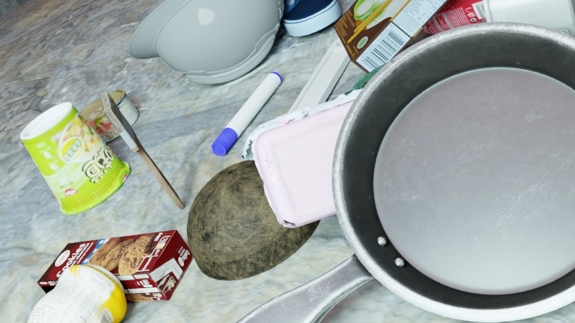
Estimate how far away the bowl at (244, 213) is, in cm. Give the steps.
Edges: (263, 181), (193, 257)
Actual size ≈ 8.7 cm
Size in pixels = √((263 - 193)² + (257 - 181)²) = 103 px
Focal length ≈ 650 px
Depth = focal length · actual size / size in pixels = 650 · 8.7 / 103 = 54.9 cm
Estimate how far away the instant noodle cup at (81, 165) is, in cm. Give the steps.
Edges: (44, 111), (104, 200)
Actual size ≈ 12.9 cm
Size in pixels = √((104 - 44)² + (200 - 111)²) = 107 px
Depth = focal length · actual size / size in pixels = 650 · 12.9 / 107 = 78.4 cm
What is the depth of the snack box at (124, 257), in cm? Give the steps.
Edges: (41, 277), (190, 263)
Actual size ≈ 13.5 cm
Size in pixels = √((190 - 41)² + (277 - 263)²) = 150 px
Depth = focal length · actual size / size in pixels = 650 · 13.5 / 150 = 58.5 cm
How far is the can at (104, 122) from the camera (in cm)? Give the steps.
Edges: (92, 128), (130, 100)
Actual size ≈ 6.8 cm
Size in pixels = √((130 - 92)² + (128 - 100)²) = 47 px
Depth = focal length · actual size / size in pixels = 650 · 6.8 / 47 = 94.0 cm
